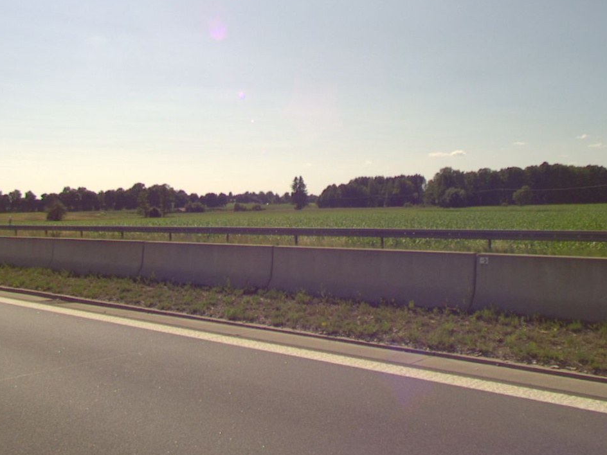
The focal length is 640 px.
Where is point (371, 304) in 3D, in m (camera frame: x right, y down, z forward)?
(0.92, 1.03, 8.89)

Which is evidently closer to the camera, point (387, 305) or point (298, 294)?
point (387, 305)

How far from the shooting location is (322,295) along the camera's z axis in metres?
9.57

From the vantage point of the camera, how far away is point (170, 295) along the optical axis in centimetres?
1087

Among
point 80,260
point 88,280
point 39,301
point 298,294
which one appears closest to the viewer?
point 298,294

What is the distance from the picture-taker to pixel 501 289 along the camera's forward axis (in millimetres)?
8027

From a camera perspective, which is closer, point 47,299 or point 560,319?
point 560,319

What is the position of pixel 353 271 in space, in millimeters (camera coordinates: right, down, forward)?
(735, 623, 9450)

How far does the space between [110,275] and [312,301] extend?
18.1 ft

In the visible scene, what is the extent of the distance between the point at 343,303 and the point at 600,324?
3357 millimetres

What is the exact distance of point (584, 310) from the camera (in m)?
7.33

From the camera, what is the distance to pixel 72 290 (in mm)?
12317

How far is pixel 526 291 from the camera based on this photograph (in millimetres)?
7805

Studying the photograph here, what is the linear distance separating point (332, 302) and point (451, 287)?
1787 millimetres

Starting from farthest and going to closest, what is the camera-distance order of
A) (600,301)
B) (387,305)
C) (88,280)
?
(88,280) → (387,305) → (600,301)

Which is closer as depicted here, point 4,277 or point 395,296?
point 395,296

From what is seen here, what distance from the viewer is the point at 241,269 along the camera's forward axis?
1091 cm

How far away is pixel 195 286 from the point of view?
1135 centimetres

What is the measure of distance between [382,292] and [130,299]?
4710 millimetres

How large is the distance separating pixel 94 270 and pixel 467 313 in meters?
8.49

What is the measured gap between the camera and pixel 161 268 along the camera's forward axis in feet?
40.2

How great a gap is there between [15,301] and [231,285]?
3993 millimetres

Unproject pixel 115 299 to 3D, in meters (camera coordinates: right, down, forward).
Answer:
(-3.33, 1.23, 11.28)
